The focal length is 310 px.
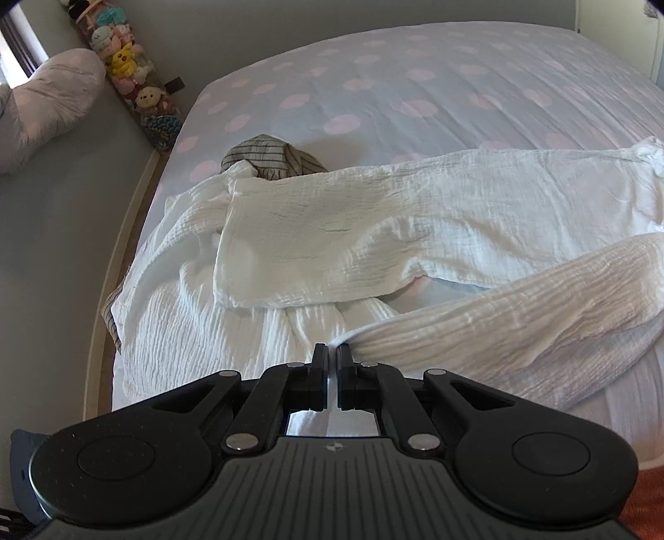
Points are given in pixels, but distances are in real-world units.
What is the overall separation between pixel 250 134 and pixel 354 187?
344 millimetres

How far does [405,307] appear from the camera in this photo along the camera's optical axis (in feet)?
1.101

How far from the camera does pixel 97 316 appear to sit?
1.069m

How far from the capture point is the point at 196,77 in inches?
60.28

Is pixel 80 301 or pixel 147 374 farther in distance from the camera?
pixel 80 301

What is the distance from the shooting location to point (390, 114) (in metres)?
0.526

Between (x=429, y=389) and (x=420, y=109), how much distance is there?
576 millimetres

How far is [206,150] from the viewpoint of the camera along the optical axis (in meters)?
0.631

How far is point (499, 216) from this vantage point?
0.363 m

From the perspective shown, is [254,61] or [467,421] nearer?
[467,421]

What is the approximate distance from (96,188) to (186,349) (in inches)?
56.27

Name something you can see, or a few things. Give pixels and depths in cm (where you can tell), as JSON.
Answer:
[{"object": "pillow", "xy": [46, 103]}, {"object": "striped garment", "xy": [269, 156], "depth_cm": 44.1}, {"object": "long white crinkled garment", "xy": [373, 224]}]

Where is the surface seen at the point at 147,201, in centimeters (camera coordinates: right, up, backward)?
(-107.8, 44.1, -152.3)

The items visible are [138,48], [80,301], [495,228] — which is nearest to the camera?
[495,228]

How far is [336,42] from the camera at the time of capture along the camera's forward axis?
2.784ft

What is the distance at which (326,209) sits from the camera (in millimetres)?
390

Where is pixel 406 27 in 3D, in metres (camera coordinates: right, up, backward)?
(0.272, 0.934, -0.854)

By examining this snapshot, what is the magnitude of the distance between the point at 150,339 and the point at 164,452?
1.059 ft
